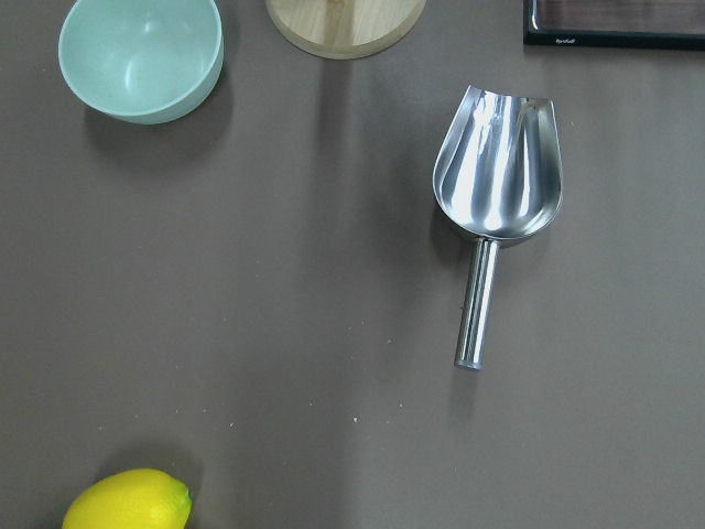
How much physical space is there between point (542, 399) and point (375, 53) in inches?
12.71

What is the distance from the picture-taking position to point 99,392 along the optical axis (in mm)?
410

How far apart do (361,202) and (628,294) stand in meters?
0.224

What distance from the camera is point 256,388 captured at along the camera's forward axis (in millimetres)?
403

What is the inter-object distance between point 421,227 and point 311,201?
9.5 cm

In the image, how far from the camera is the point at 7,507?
1.302ft

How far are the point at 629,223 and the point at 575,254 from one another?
5.1cm

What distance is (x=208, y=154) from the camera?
44.5 cm

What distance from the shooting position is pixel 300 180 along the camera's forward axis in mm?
435

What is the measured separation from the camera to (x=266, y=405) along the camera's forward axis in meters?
0.400

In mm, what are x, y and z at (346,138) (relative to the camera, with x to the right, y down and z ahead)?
(-6, -107, 439)

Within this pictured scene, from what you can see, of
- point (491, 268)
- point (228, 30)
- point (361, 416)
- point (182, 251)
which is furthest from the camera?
point (228, 30)

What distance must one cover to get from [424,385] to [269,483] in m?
0.140

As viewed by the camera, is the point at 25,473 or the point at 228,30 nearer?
the point at 25,473

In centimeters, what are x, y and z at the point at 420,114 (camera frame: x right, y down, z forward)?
(5.7, -12.8, 44.0)

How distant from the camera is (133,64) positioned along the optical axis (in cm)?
45.7

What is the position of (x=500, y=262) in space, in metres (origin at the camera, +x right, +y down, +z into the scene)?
(0.118, 0.000, 0.410)

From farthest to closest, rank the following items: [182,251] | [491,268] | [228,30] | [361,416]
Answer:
[228,30], [182,251], [361,416], [491,268]

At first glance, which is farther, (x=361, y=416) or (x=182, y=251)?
(x=182, y=251)

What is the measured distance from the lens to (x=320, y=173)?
0.435m

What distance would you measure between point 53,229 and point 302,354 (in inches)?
9.59

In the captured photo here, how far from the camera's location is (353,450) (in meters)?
0.389
